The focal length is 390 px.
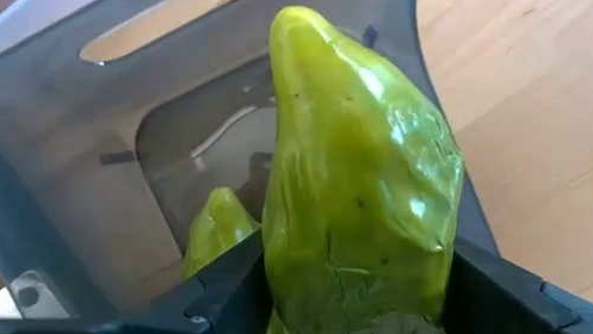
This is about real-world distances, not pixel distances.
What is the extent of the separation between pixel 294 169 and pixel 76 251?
0.179m

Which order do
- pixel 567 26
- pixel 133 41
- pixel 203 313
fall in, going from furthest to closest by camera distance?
pixel 133 41 > pixel 567 26 > pixel 203 313

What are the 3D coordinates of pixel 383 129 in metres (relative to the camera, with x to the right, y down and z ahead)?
(0.016, -0.007, 0.071)

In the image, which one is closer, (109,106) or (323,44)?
(323,44)

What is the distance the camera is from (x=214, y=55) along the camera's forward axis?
0.185m

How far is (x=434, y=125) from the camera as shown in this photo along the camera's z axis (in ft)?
0.256

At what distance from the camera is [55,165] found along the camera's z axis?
0.202 m

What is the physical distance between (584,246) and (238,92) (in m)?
0.179

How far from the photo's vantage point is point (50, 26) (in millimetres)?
190

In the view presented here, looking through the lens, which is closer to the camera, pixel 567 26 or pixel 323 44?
pixel 323 44

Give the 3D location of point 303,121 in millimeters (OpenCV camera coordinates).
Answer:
(1, -9, 75)

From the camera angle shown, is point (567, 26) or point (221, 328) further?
point (567, 26)

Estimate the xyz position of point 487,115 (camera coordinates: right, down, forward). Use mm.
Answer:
(87, -24, 174)

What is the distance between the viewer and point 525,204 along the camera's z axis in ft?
0.579

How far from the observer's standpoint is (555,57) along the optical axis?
168mm

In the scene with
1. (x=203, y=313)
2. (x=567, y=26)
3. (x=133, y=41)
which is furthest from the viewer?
(x=133, y=41)

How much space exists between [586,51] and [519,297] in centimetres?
15.4

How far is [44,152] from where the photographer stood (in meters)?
0.202

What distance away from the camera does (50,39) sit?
19.2 cm

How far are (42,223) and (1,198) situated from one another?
0.075 feet

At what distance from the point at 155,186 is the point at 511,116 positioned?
0.569 ft

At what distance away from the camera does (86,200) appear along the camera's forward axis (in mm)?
202

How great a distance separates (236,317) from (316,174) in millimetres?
31
